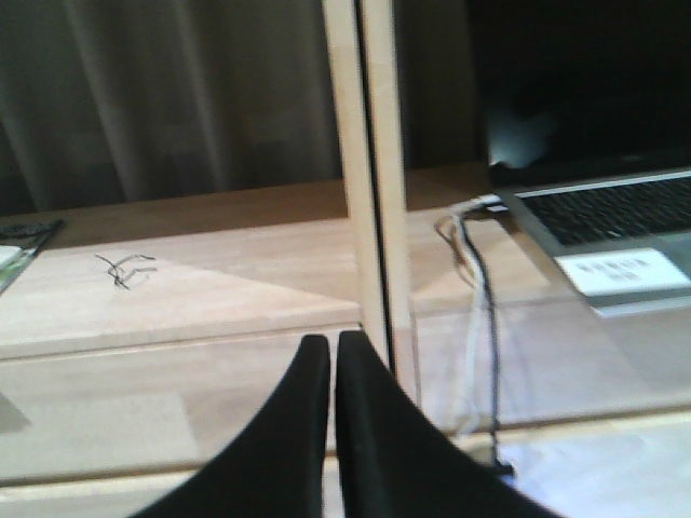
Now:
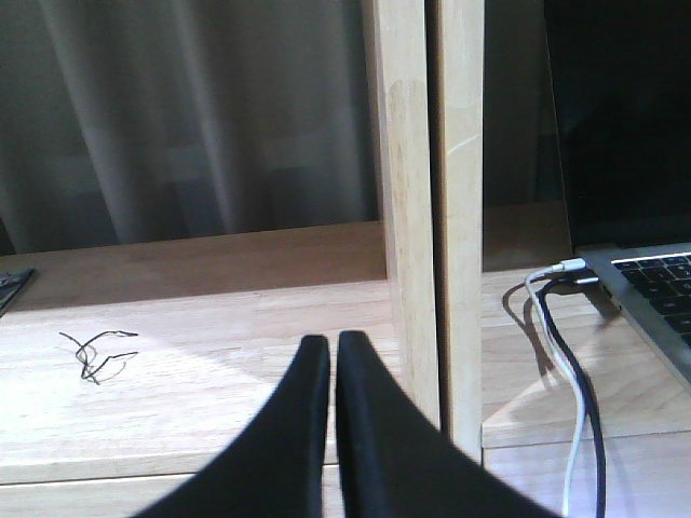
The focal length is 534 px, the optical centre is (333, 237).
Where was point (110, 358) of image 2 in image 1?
[135, 273]
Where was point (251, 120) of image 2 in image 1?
[238, 98]
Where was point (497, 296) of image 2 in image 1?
[430, 222]
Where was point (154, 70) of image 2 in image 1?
[157, 57]
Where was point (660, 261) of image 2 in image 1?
[553, 194]
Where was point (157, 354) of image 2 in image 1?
[171, 269]
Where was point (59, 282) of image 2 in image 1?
[84, 229]
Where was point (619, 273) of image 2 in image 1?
[521, 202]
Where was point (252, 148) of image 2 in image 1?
[239, 122]
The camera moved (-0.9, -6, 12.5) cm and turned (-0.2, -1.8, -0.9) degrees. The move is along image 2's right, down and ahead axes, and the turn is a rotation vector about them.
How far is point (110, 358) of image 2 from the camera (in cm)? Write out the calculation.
Same point in image 1: (135, 273)
Lens distortion: small
With the camera's turn undone = (135, 273) rotated by (0.2, 1.8, 0.9) degrees = (153, 268)
Parallax in y = 268 − 358 = -90 px
Pixels from centre = 268 − 237 = 31 px
Depth = (focal length × move down − pixels from centre × move ahead) ÷ parallax = (534 × (-6) − 31 × 12.5) ÷ (-90) = (-3204 − 387.5) ÷ (-90) = -3591.5 ÷ (-90) = 39.9 cm
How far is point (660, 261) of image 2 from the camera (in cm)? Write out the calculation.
Same point in image 1: (553, 194)
Lens distortion: small
With the camera's turn undone = (553, 194) rotated by (0.2, 1.8, 0.9) degrees = (574, 195)
Parallax in x = 574 − 660 = -86 px
Pixels from centre = 574 − 333 = 241 px
Depth = (focal length × move right − pixels from centre × move ahead) ÷ parallax = (534 × (-0.9) − 241 × 12.5) ÷ (-86) = (-480.6 − 3012.5) ÷ (-86) = -3493.1 ÷ (-86) = 40.6 cm
